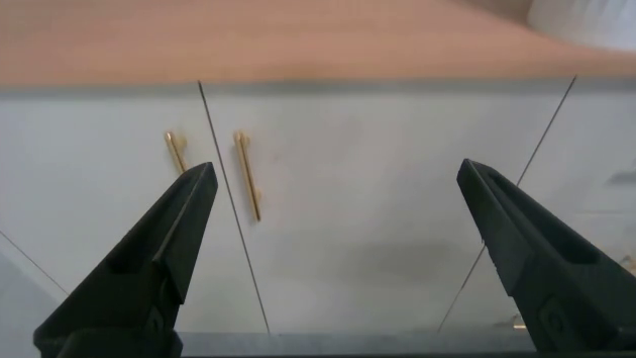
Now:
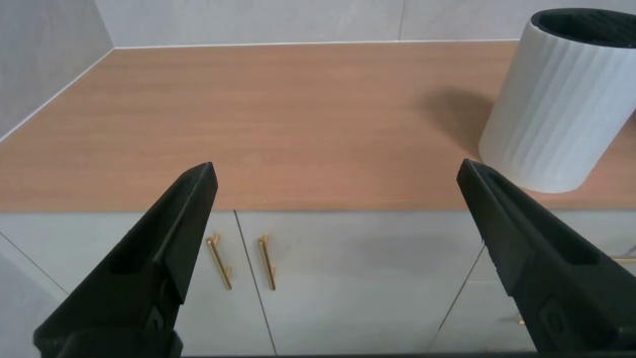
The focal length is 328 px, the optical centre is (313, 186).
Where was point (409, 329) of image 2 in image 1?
[426, 292]
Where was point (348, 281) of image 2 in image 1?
[355, 213]
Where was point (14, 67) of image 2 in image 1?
out of view
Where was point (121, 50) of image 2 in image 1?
out of view
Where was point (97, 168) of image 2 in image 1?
[20, 40]
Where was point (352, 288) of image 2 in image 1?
[360, 225]
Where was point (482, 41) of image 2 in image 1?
out of view
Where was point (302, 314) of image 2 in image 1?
[296, 268]
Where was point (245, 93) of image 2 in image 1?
out of view
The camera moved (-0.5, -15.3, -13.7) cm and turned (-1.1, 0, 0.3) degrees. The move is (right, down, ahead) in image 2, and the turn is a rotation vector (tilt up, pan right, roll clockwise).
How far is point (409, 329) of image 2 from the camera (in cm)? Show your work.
Match in image 1: (426, 292)
Lens distortion: small
Without the rotation = (426, 292) rotated by (1.1, 0, -0.3) degrees = (426, 284)
Disparity in y = 284 - 329 = -45 px
Pixels from centre = 284 - 186 = 98 px
Depth = (focal length * move down - pixels from centre * move ahead) / disparity = (328 * (-15.3) - 98 * (-13.7)) / (-45) = (-5018.4 - (-1342.6)) / (-45) = -3675.8 / (-45) = 81.7 cm
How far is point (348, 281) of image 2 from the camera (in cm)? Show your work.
Match in image 1: (355, 213)
Lens distortion: small
Without the rotation = (355, 213) rotated by (1.1, 0, -0.3) degrees = (355, 206)
Disparity in y = 206 - 281 = -75 px
Pixels from centre = 206 - 186 = 20 px
Depth = (focal length * move down - pixels from centre * move ahead) / disparity = (328 * (-15.3) - 20 * (-13.7)) / (-75) = (-5018.4 - (-274)) / (-75) = -4744.4 / (-75) = 63.3 cm
